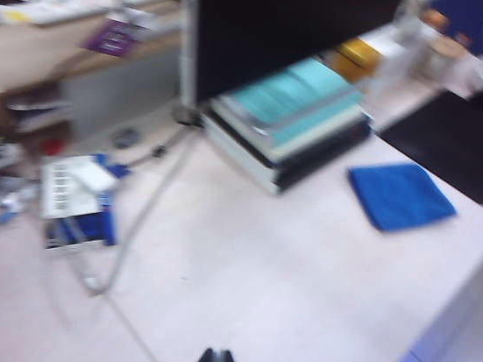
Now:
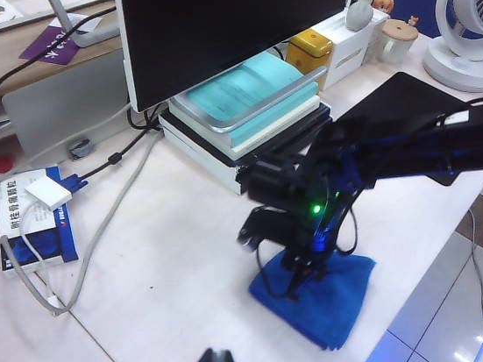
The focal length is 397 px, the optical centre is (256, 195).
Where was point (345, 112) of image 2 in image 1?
[386, 124]
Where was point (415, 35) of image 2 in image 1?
[461, 53]
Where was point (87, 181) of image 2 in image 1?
[129, 171]
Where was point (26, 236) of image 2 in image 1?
[70, 218]
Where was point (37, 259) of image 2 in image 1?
[78, 241]
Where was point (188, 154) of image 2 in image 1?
[227, 153]
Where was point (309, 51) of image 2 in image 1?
[355, 60]
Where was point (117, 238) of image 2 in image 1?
[154, 228]
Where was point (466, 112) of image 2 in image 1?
moved
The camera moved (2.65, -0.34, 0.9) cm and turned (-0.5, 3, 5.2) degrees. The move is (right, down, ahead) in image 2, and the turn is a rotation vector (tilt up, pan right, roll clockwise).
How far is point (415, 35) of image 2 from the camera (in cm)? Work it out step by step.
In image 1: (461, 53)
Lens distortion: small
Corrected for the turn = (461, 53) rotated by (0.5, -3, -5.2) degrees = (423, 36)
Disparity in x = 423 − 415 = 8 px, too small to triangulate
Depth by eye ≈ 105.5 cm
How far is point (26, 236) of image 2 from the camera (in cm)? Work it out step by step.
In image 1: (70, 218)
Lens distortion: small
Corrected for the turn = (70, 218) rotated by (0.5, -3, -5.2) degrees = (47, 233)
Disparity in x = 47 − 26 = 21 px
Pixels from centre = 47 − 256 = -209 px
Depth = (focal length × move right − pixels from centre × move ahead) ÷ disparity = (397 × 2.65 − (-209) × 0.9) ÷ 21 = (1052.05 − (-188.1)) ÷ 21 = 1240.15 ÷ 21 = 59.1 cm
